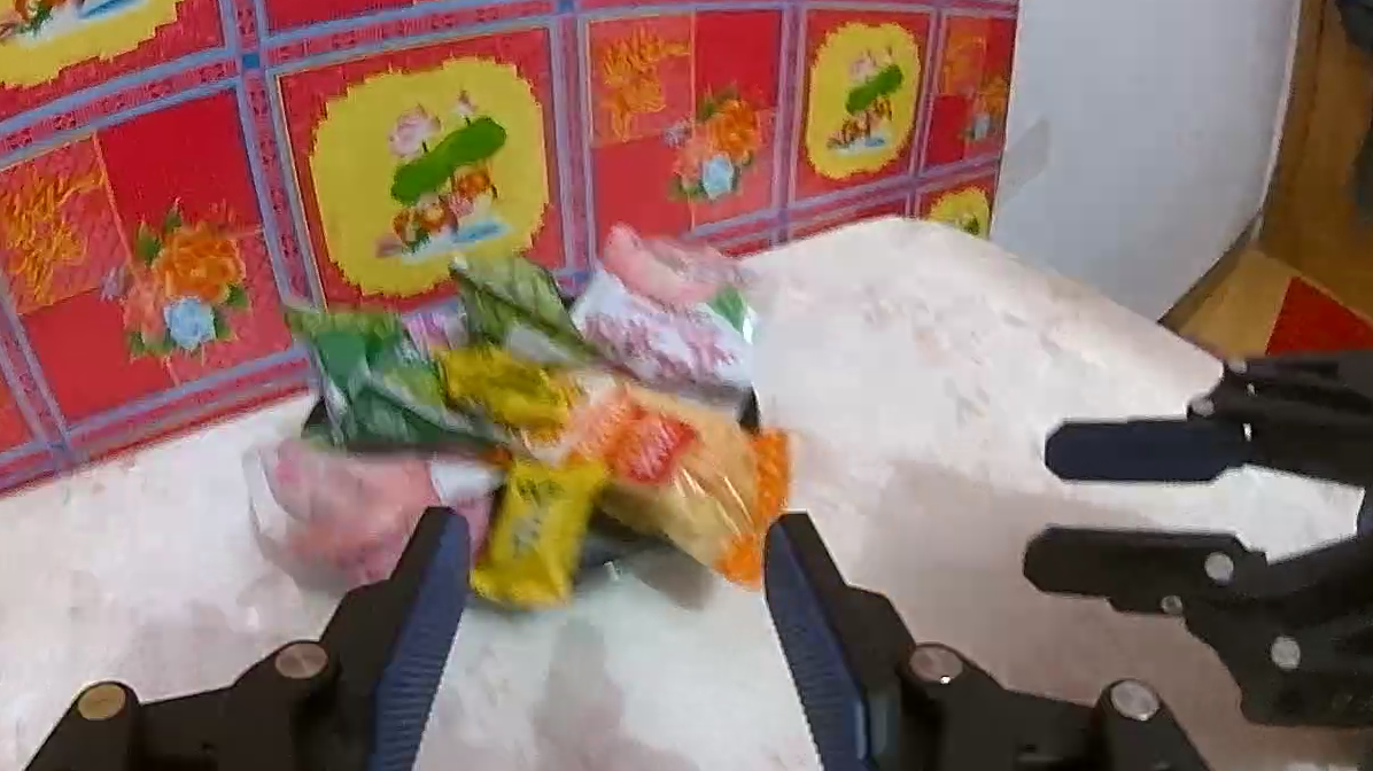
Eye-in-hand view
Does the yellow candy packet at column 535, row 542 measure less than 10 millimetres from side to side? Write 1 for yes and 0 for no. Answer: 0
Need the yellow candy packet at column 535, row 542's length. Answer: approximately 41 millimetres
